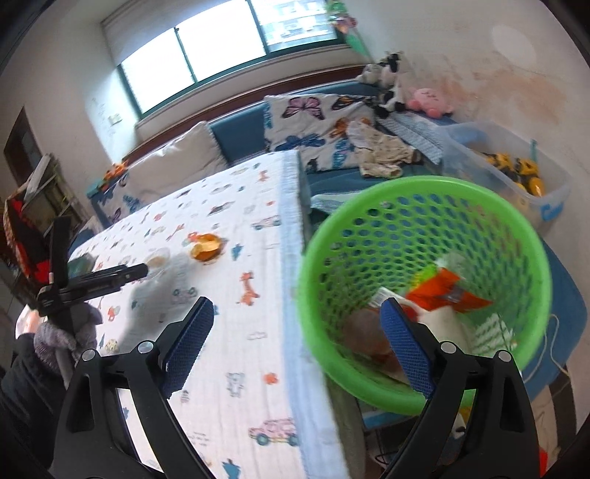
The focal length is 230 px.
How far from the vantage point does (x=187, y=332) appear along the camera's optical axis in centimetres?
8.0

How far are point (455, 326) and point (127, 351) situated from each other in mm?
454

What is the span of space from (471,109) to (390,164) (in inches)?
18.50

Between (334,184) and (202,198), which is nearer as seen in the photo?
(202,198)

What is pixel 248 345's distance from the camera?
213 millimetres

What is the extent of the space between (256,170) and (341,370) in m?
0.467

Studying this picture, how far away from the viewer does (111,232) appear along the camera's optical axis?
0.578 meters

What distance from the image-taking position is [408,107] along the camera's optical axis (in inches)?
34.25

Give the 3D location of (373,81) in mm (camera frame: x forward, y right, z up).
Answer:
(1006, 427, 875)

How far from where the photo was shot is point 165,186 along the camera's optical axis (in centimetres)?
111.9

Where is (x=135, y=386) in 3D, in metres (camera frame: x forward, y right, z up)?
(0.046, -0.051, -0.047)

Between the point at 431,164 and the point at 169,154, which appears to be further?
the point at 169,154

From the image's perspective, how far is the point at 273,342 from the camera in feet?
0.691

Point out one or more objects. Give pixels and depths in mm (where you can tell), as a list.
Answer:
- scrap [207,247]: 330 mm
- green mesh basket [424,206]
- cup [157,262]: 327 mm
- orange wrapper [446,293]: 238 mm

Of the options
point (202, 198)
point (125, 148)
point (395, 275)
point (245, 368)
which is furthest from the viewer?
point (125, 148)

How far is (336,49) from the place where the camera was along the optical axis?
139.5 cm

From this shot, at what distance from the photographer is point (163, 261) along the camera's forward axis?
0.335 m
